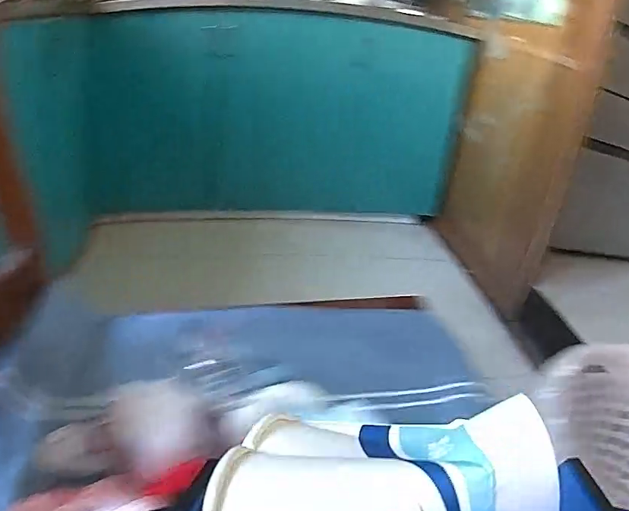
Input: cup visible?
Output: yep
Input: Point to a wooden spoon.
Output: can't see any wooden spoon
Input: Is point [183, 127] set back farther from the camera than point [500, 417]?
Output: yep
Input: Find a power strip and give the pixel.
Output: not in this picture
